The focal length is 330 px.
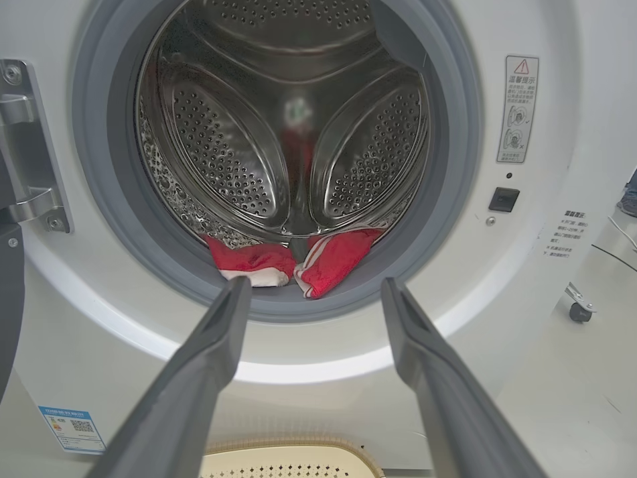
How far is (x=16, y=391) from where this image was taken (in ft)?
1.18

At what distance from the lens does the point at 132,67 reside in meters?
0.26

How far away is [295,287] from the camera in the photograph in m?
0.34

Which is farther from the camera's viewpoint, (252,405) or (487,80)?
(252,405)

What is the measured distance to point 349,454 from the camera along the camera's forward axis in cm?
37.0

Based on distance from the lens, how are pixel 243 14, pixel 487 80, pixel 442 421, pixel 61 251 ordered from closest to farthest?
pixel 442 421 < pixel 487 80 < pixel 61 251 < pixel 243 14

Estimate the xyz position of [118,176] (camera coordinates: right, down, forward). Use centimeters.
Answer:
(-16.2, -5.0, 26.7)

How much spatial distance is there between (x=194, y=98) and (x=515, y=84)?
0.48 meters

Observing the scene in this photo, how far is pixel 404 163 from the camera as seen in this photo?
60.5 centimetres

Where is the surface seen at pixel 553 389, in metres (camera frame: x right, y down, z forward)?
(0.508, 0.324, 0.672)

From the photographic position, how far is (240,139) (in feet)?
1.90

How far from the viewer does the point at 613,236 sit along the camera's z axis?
1542 millimetres

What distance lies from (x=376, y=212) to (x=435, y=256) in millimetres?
323

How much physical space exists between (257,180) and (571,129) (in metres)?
0.48

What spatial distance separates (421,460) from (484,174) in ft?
1.36

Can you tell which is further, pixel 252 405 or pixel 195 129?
pixel 195 129

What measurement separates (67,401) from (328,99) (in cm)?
53.8

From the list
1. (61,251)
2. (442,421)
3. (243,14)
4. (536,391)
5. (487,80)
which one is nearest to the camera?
(442,421)

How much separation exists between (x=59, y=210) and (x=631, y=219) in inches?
100.94

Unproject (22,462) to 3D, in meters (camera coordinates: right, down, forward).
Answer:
(-0.404, 0.304, 0.414)

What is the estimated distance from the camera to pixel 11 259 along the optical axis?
0.771ft

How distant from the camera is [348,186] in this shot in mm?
620

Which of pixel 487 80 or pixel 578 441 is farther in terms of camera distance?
pixel 578 441
